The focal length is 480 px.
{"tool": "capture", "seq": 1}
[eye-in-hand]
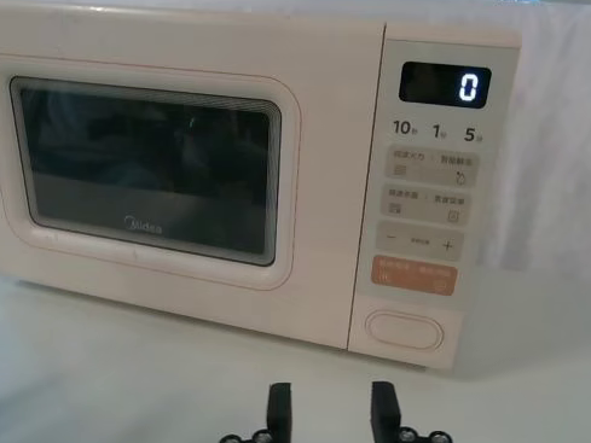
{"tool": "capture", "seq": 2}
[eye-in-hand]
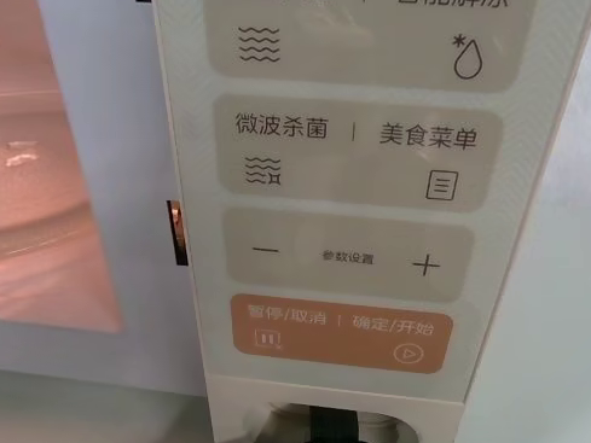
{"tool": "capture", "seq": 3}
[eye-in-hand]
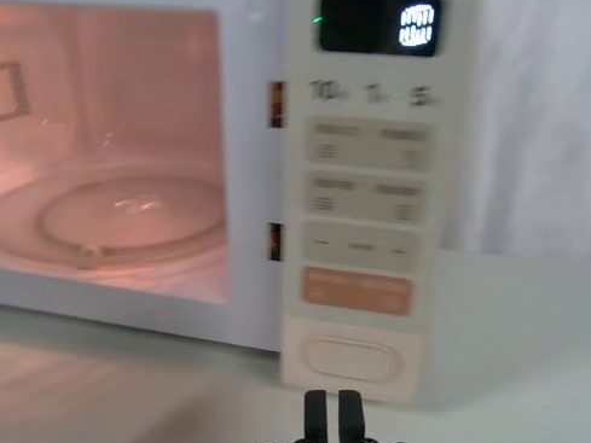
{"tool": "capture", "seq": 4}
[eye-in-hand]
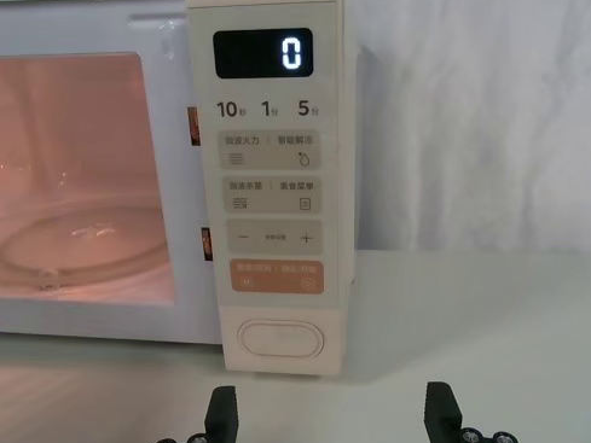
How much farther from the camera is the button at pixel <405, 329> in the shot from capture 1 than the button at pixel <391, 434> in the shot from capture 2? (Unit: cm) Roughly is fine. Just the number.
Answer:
19
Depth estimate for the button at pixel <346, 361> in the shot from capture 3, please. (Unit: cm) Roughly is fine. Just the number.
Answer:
28
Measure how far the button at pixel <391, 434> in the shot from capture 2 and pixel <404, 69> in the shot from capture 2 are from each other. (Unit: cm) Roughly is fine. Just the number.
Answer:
12
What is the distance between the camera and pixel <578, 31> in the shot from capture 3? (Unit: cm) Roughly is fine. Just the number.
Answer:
48
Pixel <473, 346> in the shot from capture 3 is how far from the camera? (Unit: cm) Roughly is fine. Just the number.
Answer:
36
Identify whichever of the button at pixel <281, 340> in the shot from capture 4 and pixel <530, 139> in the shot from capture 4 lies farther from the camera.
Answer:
pixel <530, 139> in the shot from capture 4
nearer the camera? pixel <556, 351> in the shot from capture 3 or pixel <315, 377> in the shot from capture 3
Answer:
pixel <315, 377> in the shot from capture 3
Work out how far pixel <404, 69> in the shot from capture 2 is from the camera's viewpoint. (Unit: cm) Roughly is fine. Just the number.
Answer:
9
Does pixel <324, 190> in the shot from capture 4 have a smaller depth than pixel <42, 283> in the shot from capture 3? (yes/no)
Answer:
yes
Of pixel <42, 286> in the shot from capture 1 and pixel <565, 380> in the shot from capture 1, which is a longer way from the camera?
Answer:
pixel <42, 286> in the shot from capture 1
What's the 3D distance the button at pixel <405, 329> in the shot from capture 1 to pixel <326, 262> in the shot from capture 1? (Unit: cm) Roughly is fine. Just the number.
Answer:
8
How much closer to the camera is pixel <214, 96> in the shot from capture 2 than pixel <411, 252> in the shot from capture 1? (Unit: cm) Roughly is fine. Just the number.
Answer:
23
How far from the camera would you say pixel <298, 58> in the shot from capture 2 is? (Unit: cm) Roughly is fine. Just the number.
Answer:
9
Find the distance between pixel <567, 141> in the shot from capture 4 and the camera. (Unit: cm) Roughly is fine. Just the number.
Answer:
56
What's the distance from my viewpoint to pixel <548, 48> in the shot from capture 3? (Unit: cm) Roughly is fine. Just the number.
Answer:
50
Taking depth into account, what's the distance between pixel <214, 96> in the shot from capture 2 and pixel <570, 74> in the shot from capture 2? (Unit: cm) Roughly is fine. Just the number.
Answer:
7
